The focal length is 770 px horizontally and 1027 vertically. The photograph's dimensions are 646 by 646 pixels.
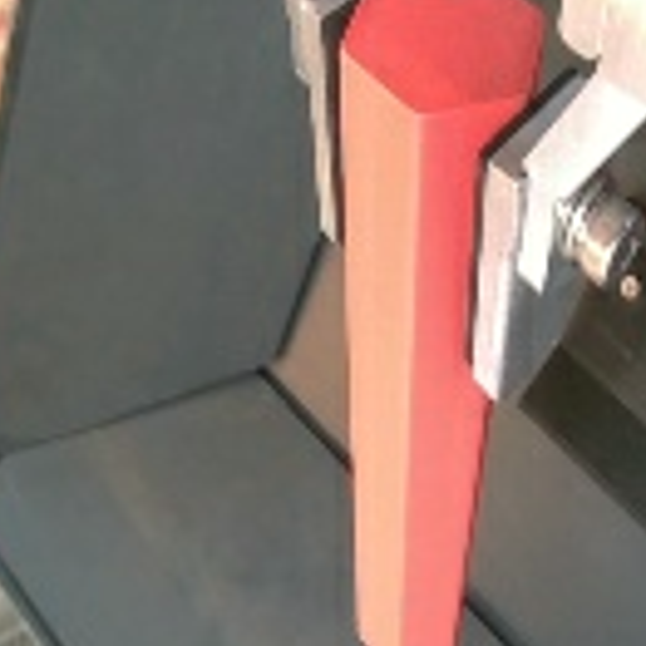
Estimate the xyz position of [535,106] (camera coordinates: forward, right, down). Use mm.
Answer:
(116, 32, -24)

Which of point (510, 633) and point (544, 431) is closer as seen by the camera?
point (544, 431)

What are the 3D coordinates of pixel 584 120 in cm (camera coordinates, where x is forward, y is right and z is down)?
(10.6, 3.6, -2.1)

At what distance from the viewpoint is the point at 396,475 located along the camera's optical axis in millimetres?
162

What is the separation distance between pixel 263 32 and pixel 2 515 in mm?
317

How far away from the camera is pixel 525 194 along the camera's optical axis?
0.109 metres

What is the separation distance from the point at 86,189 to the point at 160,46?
8.7 cm

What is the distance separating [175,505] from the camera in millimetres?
556

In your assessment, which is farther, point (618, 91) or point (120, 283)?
point (120, 283)

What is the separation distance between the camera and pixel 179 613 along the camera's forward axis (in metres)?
0.524

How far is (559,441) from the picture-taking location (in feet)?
1.409

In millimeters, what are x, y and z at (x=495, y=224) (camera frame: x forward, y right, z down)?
(115, 26, -11)

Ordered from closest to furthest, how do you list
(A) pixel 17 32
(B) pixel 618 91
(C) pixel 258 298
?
(B) pixel 618 91
(A) pixel 17 32
(C) pixel 258 298

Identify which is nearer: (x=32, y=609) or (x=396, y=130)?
(x=396, y=130)

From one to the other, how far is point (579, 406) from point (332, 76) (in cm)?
33.9

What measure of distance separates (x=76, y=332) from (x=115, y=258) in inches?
2.08

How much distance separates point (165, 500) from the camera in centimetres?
55.8

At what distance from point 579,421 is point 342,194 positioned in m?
0.323

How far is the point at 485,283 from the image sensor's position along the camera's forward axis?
124 mm

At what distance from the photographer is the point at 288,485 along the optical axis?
21.68 inches

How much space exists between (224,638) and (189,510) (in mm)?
76

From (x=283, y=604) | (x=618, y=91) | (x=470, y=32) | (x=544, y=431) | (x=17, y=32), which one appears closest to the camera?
(x=618, y=91)

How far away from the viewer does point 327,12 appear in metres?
0.132
